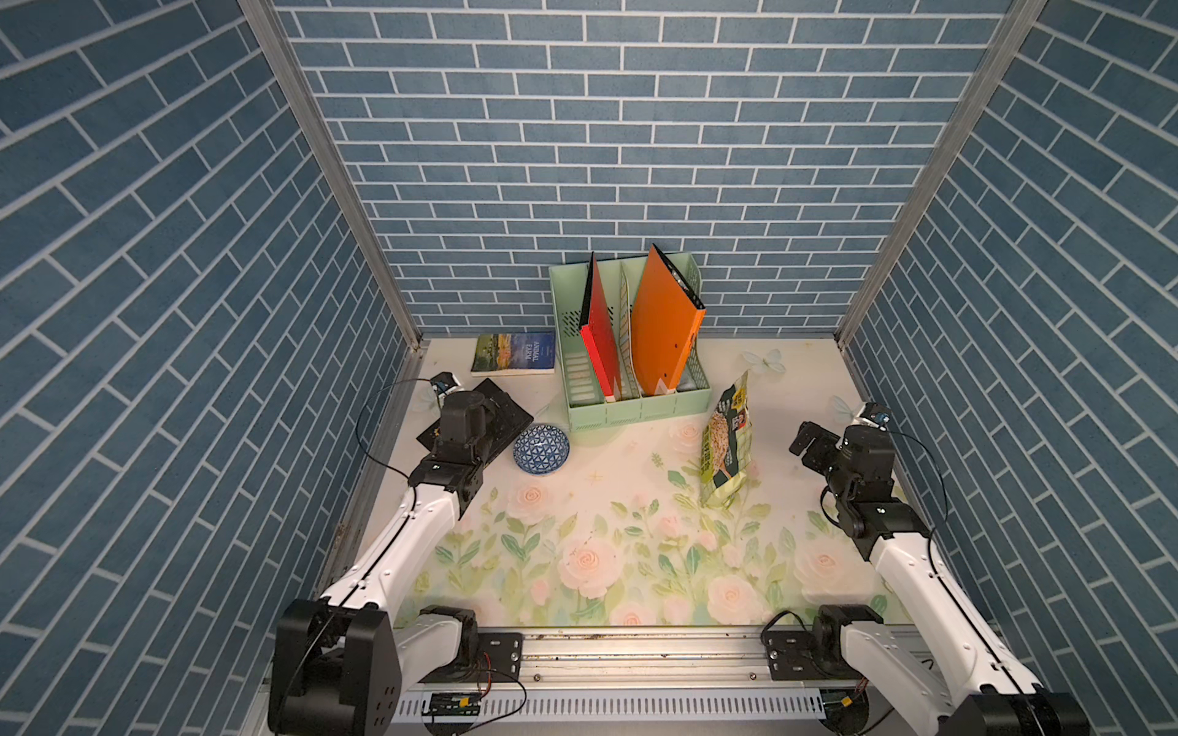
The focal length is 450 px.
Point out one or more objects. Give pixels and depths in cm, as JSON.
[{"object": "landscape cover book", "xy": [496, 354], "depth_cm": 118.0}]
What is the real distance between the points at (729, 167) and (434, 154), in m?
0.587
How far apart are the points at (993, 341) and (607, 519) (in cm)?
76.7
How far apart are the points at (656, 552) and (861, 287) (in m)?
0.835
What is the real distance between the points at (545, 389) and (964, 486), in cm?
88.8
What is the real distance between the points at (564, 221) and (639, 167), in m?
0.201
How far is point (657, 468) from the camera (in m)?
0.986
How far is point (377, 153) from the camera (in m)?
0.887
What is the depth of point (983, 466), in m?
0.807
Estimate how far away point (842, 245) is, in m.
1.059
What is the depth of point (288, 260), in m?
0.785
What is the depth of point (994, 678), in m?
0.416
